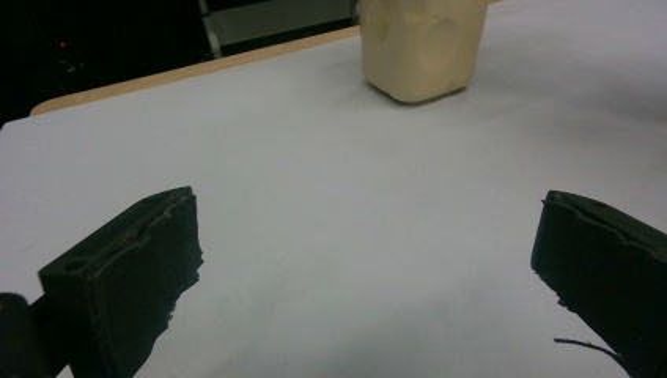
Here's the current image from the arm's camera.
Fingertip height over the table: 2.6 in
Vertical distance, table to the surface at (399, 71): 1.3 in
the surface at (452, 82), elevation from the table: 0.6 in
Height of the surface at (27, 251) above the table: 0.0 in
